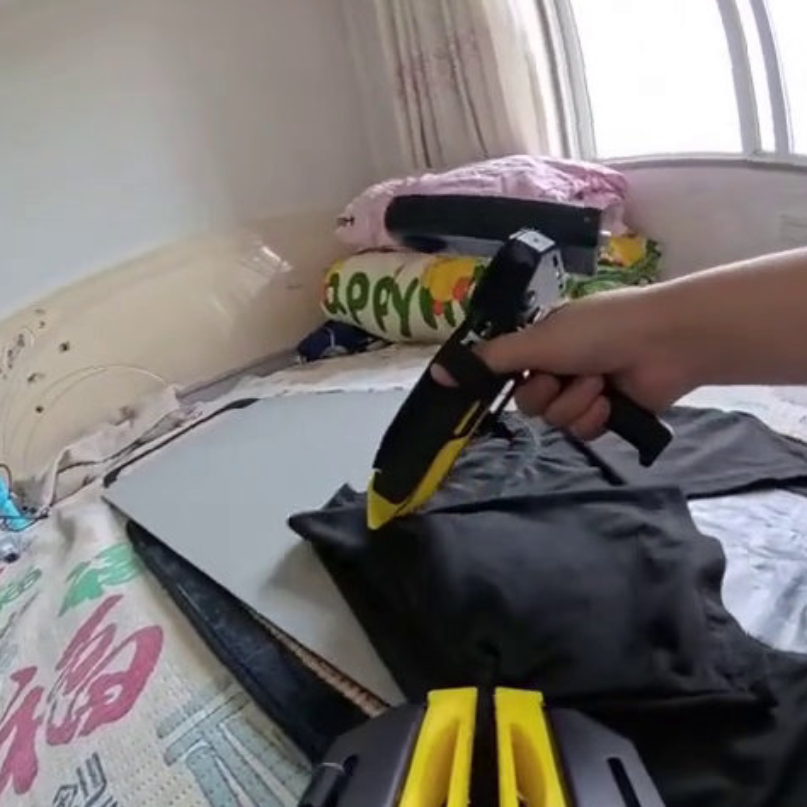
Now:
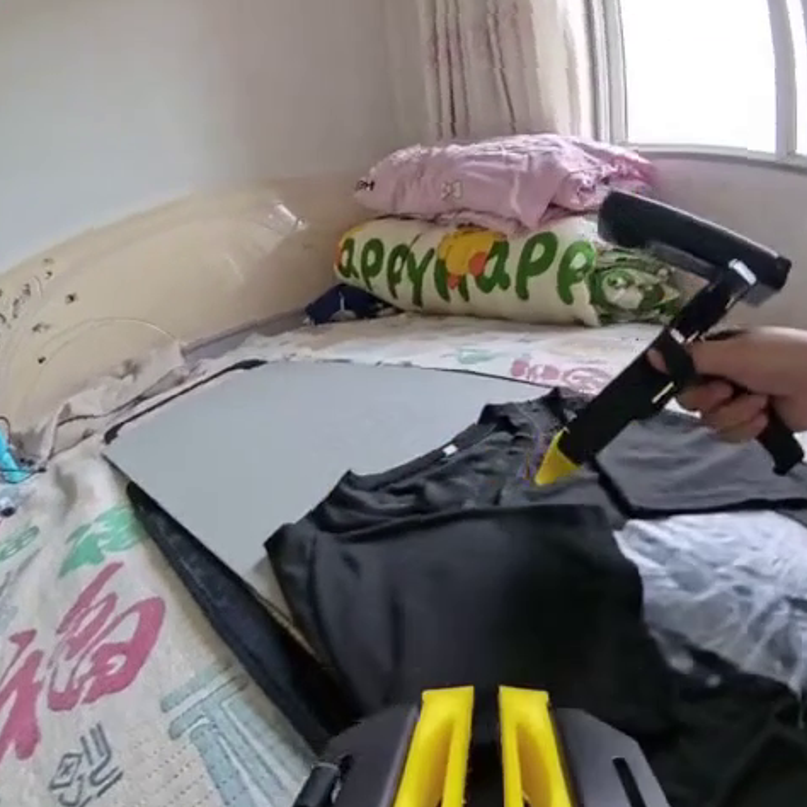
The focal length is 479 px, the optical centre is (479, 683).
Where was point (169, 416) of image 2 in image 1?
[166, 455]
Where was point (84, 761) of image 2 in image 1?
[79, 793]
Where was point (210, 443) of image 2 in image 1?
[207, 477]
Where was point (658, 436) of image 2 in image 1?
hidden
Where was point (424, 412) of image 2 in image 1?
hidden
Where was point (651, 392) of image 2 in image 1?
moved
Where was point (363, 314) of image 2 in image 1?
[353, 348]
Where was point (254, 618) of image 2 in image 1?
[253, 637]
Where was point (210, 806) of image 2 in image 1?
out of view
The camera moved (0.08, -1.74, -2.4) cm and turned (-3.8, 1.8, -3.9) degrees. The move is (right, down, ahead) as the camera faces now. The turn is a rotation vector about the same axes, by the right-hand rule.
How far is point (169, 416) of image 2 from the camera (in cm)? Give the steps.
Same point in image 1: (166, 455)
Lens distortion: too large to triangulate
Estimated depth: about 81.7 cm
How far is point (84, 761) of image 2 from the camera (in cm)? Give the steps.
Same point in image 1: (79, 793)
Lens distortion: too large to triangulate
Estimated depth: about 27.4 cm
